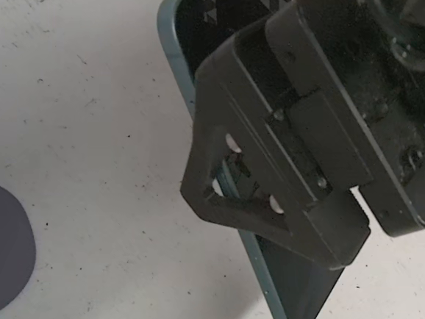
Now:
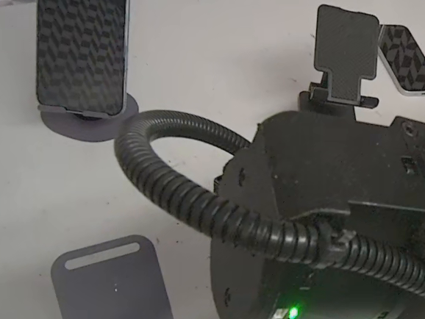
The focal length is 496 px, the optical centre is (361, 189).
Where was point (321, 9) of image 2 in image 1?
out of view
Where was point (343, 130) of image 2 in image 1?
moved
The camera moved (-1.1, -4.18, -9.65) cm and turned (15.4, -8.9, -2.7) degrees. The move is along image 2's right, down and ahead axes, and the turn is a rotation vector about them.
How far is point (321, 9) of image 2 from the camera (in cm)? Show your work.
Match in image 1: out of view, so can't triangulate
Depth ≈ 53.3 cm
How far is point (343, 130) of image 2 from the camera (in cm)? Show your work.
Match in image 1: it moved, so can't triangulate
Depth ≈ 16.0 cm
